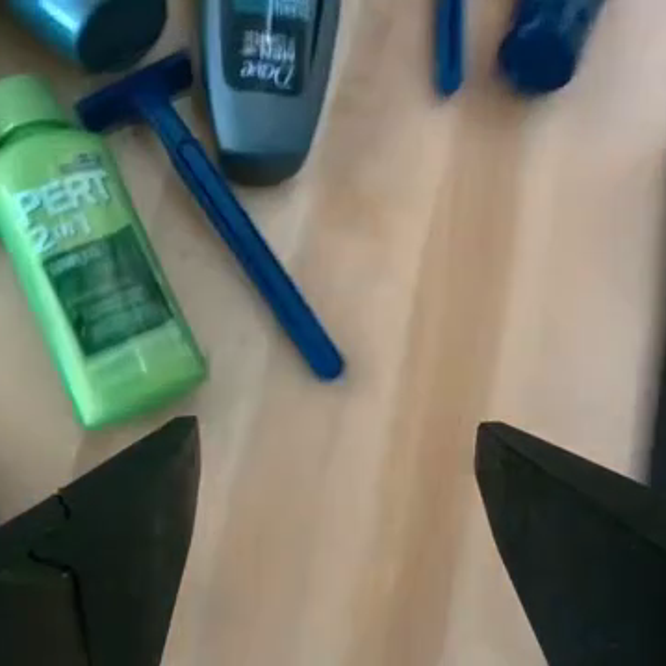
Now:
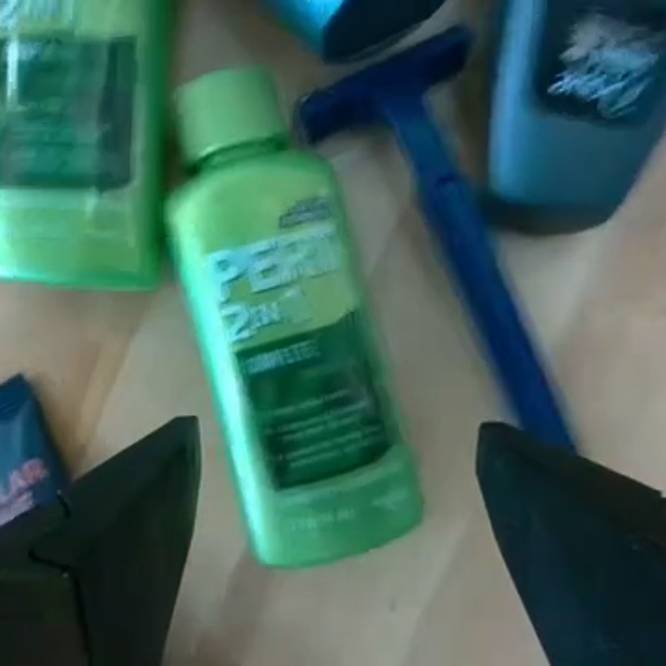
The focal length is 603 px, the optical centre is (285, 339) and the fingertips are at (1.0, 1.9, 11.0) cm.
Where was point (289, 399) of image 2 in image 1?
[85, 288]
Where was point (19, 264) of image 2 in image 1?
out of view
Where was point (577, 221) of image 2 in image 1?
[284, 167]
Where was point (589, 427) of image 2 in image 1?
[331, 315]
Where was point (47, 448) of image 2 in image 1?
out of view
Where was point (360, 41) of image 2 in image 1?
[108, 53]
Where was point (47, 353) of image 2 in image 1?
out of view
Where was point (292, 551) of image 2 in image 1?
[106, 406]
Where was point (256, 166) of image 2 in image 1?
[44, 136]
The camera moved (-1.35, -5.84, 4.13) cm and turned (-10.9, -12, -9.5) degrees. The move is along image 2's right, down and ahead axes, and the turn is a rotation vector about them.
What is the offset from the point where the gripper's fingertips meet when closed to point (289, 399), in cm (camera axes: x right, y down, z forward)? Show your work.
Same point in image 1: (85, 288)
Lens distortion: small
Corrected for the turn = (85, 288) rotated by (10.9, 12, 9.5) degrees = (233, 152)
Disparity in y = 152 - 399 = -247 px
Pixels from centre = 152 - 339 = -187 px
Depth = (focal length × move down - pixels from centre × move ahead) / disparity = (603 × (-5.84) - (-187) × 4.13) / (-247) = (-3521.52 - (-772.31)) / (-247) = -2749.21 / (-247) = 11.1 cm
Right of the camera = (x - centre x) × depth / focal length = (289 - 285) × 11.1 / 603 = 0.1 cm
Down from the camera = (y - centre y) × depth / focal length = (399 - 339) × 11.1 / 603 = 1.1 cm
Offset = (right, down, depth) - fingertips = (0.1, 1.1, 11.1) - (1.0, 1.9, 11.0) = (-0.9, -0.8, 0.1) cm
Would closing now pinch that exact spot? yes
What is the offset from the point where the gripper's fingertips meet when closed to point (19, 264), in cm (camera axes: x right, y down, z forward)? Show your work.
Same point in image 1: out of view, so can't triangulate
Estimated depth ≈ 11.1 cm
Right of the camera = (x - centre x) × depth / focal length = (19 - 285) × 11.1 / 603 = -4.9 cm
Down from the camera = (y - centre y) × depth / focal length = (264 - 339) × 11.1 / 603 = -1.4 cm
Offset = (right, down, depth) - fingertips = (-4.9, -1.4, 11.1) - (1.0, 1.9, 11.0) = (-5.9, -3.3, 0.1) cm
Would closing now pinch that exact spot? no
